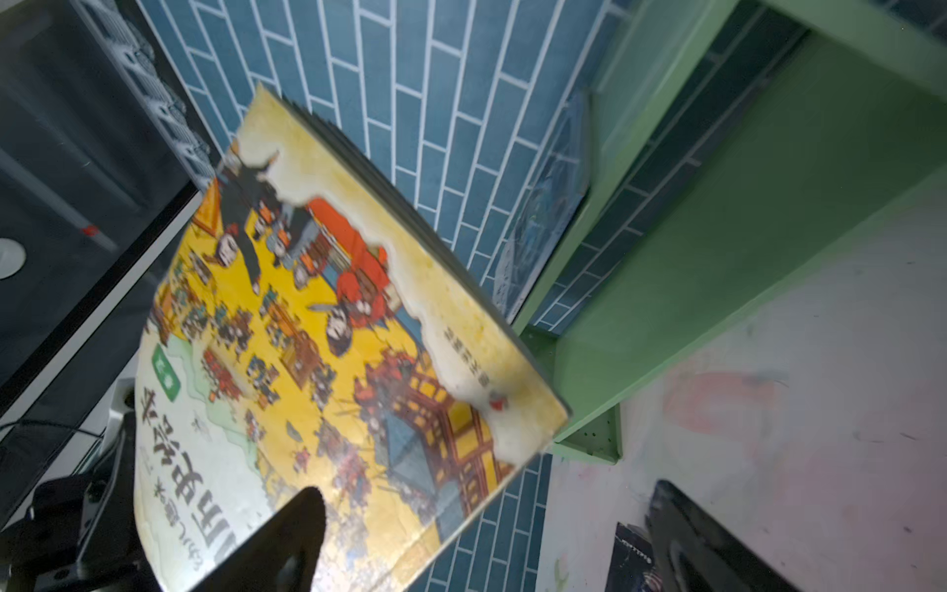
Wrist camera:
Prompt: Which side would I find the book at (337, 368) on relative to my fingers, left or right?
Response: Left, that's it.

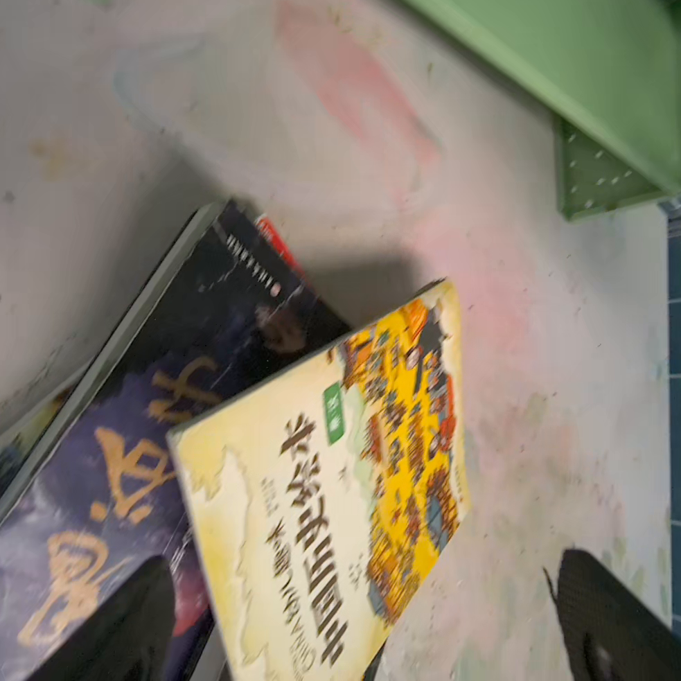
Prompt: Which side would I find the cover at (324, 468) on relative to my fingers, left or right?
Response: Left, that's it.

